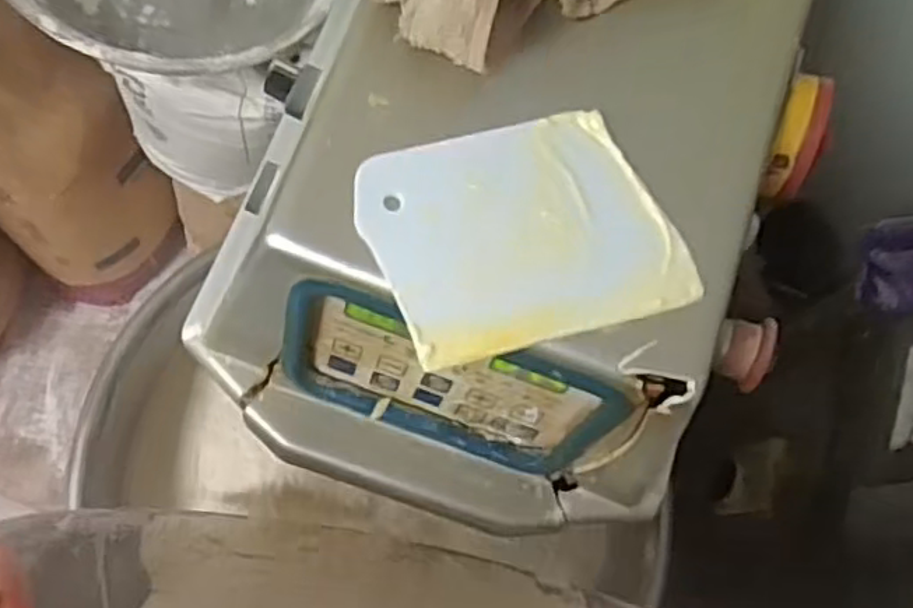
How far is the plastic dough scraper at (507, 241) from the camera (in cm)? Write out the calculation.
Opposite edges: (381, 276), (658, 204)
True span ~ 12.7 cm
Span in the image = sqrt((658 - 381)**2 + (276 - 204)**2) = 286 px
Focal length ~ 810 px
Depth = focal length * true span / span in the image = 810 * 12.7 / 286 = 36.0 cm
